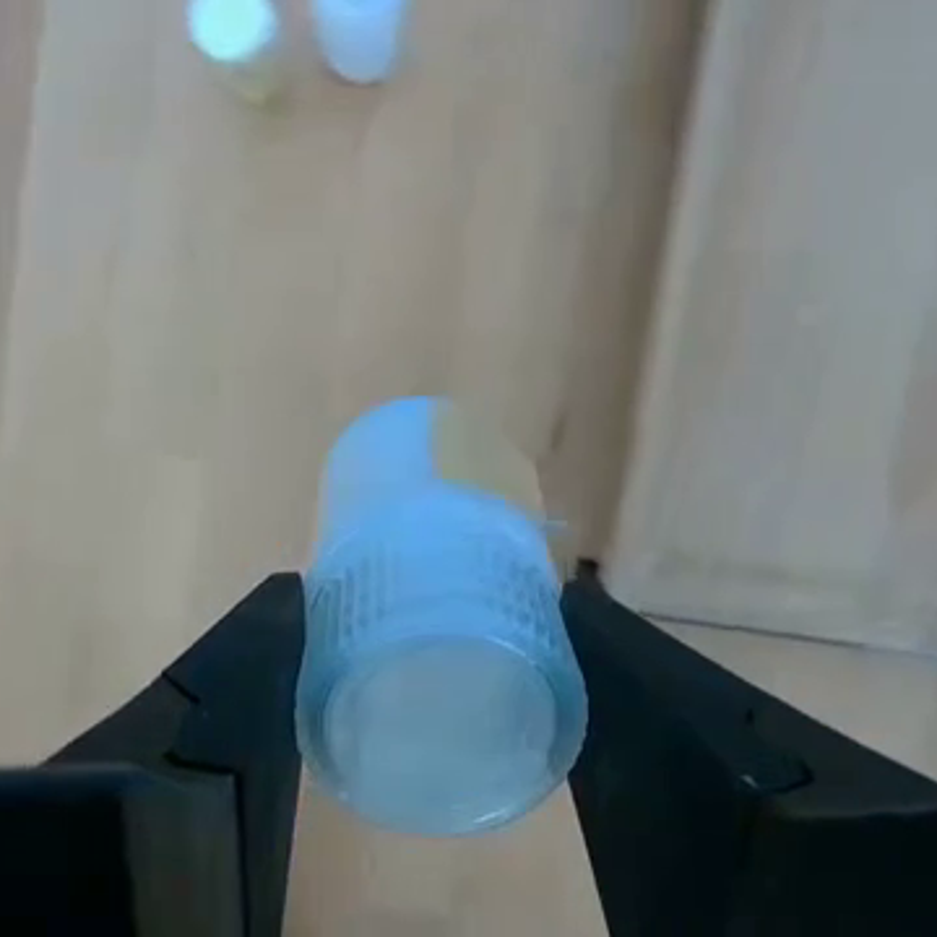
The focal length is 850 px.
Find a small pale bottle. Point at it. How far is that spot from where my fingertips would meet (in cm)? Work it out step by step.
Where the fingertips would meet: at (445, 623), depth ~ 11.0 cm
Small pale bottle: at (433, 638), depth ~ 8.4 cm
Ahead = object depth - fingertip depth = 8.4 - 11.0 = -2.6 cm
Right of the fingertips ~ -0.3 cm
Down from the fingertips ~ -0.3 cm
Straight-line distance = sqrt(ahead**2 + right**2 + down**2) = sqrt((-2.6)**2 + (-0.3)**2 + (-0.3)**2) = 2.6 cm
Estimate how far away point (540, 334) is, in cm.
35.3
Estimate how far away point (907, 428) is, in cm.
30.8
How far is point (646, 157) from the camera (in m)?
0.341
